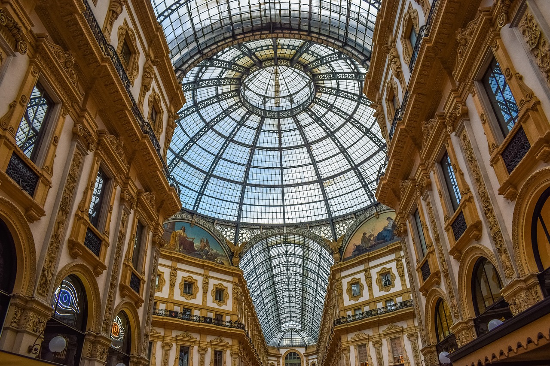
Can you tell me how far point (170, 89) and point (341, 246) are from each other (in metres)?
28.4

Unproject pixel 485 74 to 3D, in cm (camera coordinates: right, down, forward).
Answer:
(642, -333, 1182)

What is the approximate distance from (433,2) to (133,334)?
59.7 feet

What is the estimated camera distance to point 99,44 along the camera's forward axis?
13438 mm

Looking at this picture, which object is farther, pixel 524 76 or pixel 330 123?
pixel 330 123

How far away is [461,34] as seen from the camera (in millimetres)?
12016

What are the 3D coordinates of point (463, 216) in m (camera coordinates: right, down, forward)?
(6.46, 1.16, 13.27)

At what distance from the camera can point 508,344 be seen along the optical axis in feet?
25.7

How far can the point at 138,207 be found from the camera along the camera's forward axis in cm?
1858

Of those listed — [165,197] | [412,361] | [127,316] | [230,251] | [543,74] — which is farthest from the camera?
[230,251]

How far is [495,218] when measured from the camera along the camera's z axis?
1093cm

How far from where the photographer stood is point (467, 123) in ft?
41.9

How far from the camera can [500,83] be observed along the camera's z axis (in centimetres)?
1099

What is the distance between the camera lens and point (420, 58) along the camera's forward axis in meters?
14.1

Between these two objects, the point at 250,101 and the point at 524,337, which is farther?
the point at 250,101

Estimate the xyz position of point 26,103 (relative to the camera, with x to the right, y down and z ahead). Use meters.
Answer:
(-6.58, -2.11, 10.27)

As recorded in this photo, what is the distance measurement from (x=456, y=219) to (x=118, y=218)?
13.3 meters

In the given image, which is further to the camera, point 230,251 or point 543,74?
point 230,251

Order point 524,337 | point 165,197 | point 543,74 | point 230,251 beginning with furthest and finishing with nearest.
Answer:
point 230,251 → point 165,197 → point 543,74 → point 524,337

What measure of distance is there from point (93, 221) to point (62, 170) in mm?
3211

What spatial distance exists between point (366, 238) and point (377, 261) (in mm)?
3510

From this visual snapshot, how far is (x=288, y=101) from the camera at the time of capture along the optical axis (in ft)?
147

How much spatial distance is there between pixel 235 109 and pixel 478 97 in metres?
34.1
